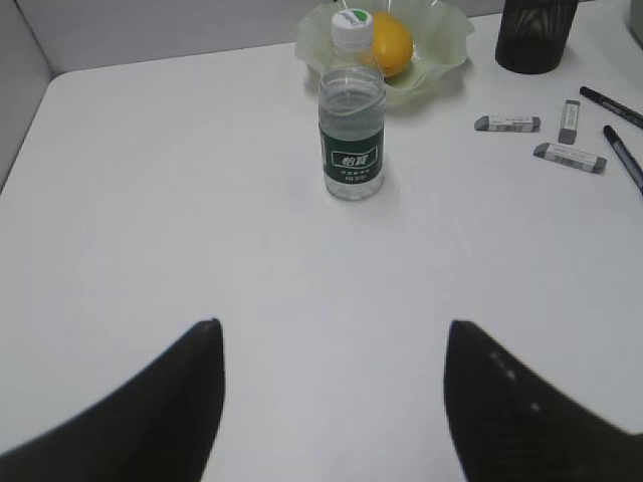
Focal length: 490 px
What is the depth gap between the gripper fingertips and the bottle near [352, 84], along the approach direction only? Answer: 31.6 cm
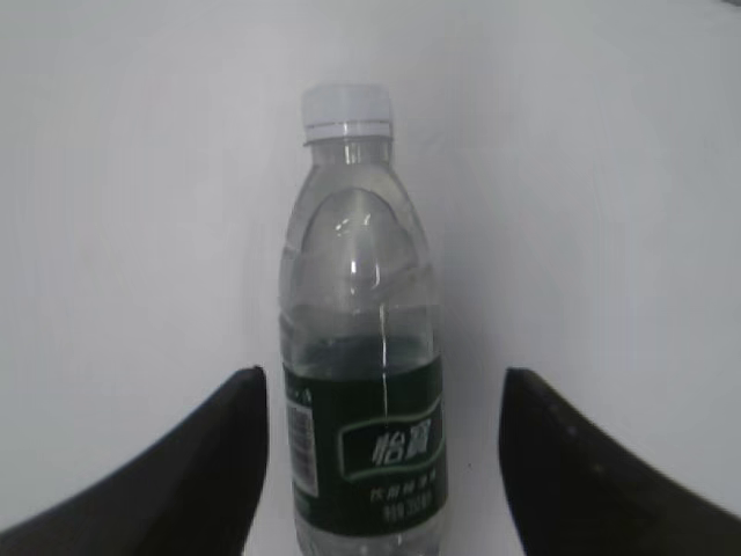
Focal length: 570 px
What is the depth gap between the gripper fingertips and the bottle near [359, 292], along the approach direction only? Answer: 7.1 cm
